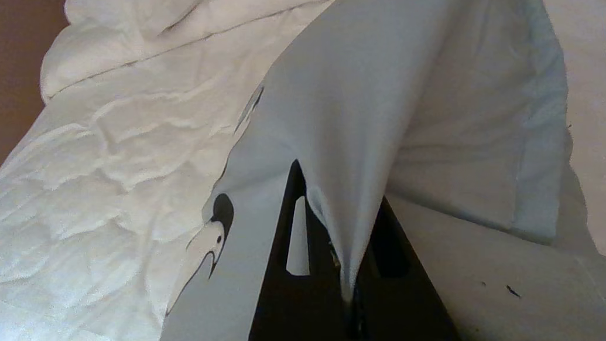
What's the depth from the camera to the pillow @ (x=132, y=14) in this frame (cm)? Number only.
105.3
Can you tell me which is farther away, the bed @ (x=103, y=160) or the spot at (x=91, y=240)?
bed @ (x=103, y=160)
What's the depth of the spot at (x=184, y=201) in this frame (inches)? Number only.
30.0
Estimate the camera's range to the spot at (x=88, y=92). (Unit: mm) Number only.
1230
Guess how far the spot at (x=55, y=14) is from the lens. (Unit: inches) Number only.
82.3
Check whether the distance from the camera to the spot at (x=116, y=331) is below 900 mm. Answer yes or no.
Yes
